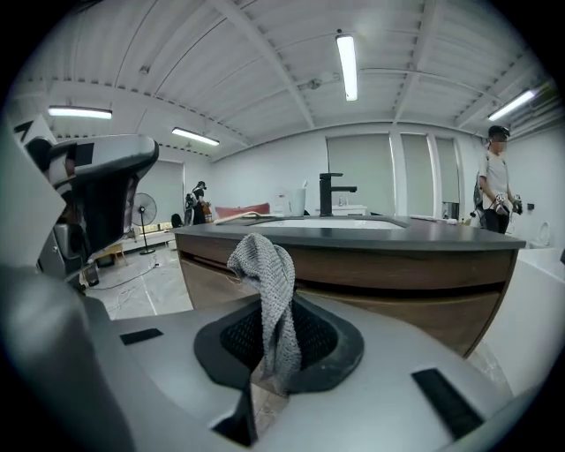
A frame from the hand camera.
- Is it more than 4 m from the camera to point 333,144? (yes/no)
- no
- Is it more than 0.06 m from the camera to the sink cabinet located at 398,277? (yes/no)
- yes
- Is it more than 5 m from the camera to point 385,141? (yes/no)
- no
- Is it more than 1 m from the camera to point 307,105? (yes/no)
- yes
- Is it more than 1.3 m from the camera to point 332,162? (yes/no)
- yes
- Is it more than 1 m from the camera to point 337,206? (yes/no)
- yes
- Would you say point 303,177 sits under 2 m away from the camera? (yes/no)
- no
